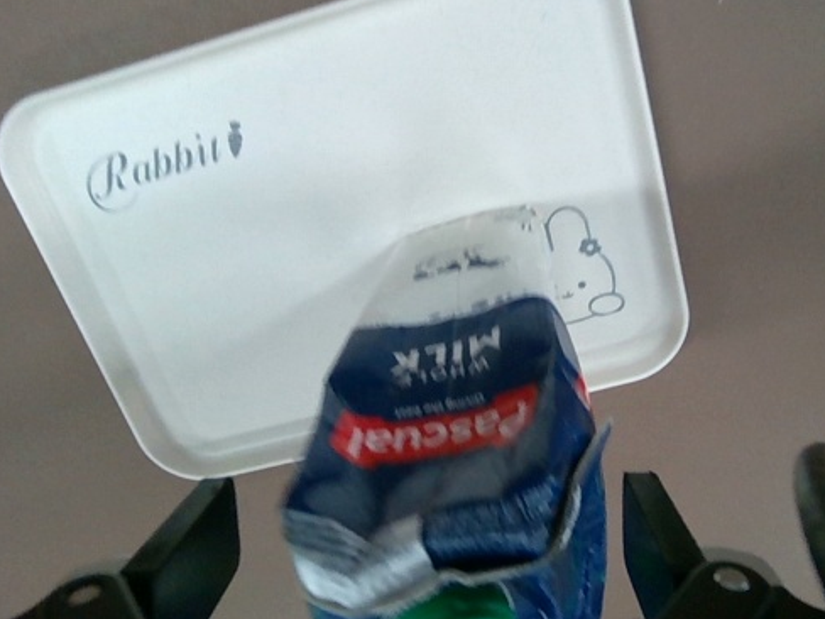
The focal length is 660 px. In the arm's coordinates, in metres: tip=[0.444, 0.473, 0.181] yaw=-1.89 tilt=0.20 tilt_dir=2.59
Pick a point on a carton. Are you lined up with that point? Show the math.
Carton: at (455, 415)
Spot straight below the gripper: (431, 484)
Gap right in the picture ≈ 0.005 m
Gap up in the picture ≈ 0.008 m
Picture right, in the arm's axes = (cos(yaw), sin(yaw)) = (cos(-1.89), sin(-1.89)) = (-0.314, -0.949)
Picture up, in the arm's axes = (-sin(yaw), cos(yaw)) = (0.949, -0.314)
Move = gap right × picture right + gap up × picture up = 0.005 × (-0.314, -0.949) + 0.008 × (0.949, -0.314) = (0.006, -0.007) m
New position = tip + move = (0.444, 0.473) + (0.006, -0.007) = (0.450, 0.466) m
Distance to move = √(0.006² + (-0.007)²) = 0.009 m
Lined up (within 0.02 m)? 0.009 < 0.02, so yes
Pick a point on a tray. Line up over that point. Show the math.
Tray: at (269, 278)
Spot straight below the gripper: (431, 484)
Gap right in the picture ≈ -0.100 m
Gap up in the picture ≈ -0.010 m (as if seen from straight overhead; perspective puts the point's pixel above the landing spot)
Picture right, in the arm's axes = (cos(yaw), sin(yaw)) = (cos(-1.89), sin(-1.89)) = (-0.314, -0.949)
Picture up, in the arm's axes = (-sin(yaw), cos(yaw)) = (0.949, -0.314)
Move = gap right × picture right + gap up × picture up = -0.100 × (-0.314, -0.949) + (-0.010) × (0.949, -0.314) = (0.022, 0.098) m
New position = tip + move = (0.444, 0.473) + (0.022, 0.098) = (0.466, 0.571) m
Distance to move = √(0.022² + 0.098²) = 0.100 m
Lined up already (within 0.02 m)? 0.100 ≥ 0.02, so no
